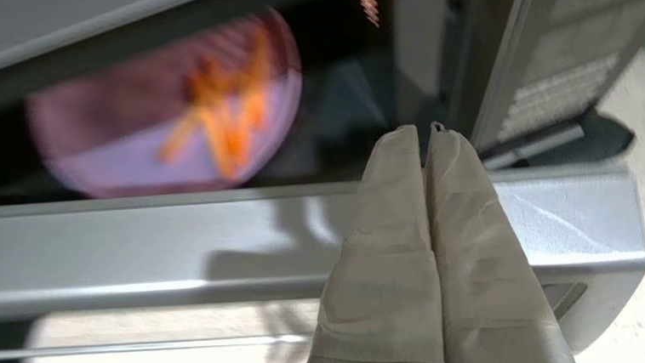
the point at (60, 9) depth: 20.4 cm
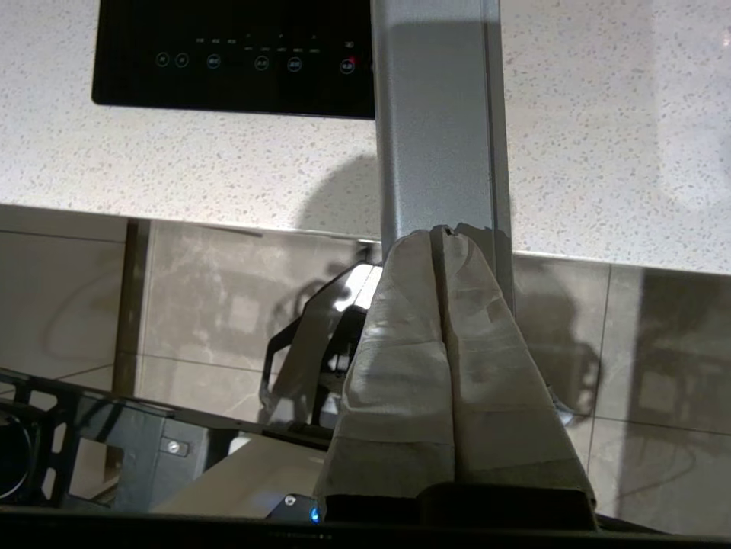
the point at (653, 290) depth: 105.0 cm
